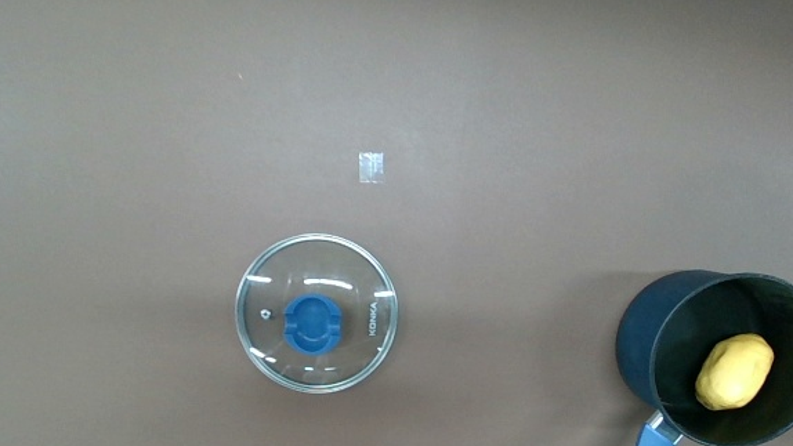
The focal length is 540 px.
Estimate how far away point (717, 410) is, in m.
0.55
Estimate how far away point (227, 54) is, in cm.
53.5
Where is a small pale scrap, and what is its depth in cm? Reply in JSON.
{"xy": [370, 160], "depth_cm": 55.0}
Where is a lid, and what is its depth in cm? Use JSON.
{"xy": [315, 298], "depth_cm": 51.6}
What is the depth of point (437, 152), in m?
0.55
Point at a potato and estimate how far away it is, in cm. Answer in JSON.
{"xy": [735, 369], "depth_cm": 52.3}
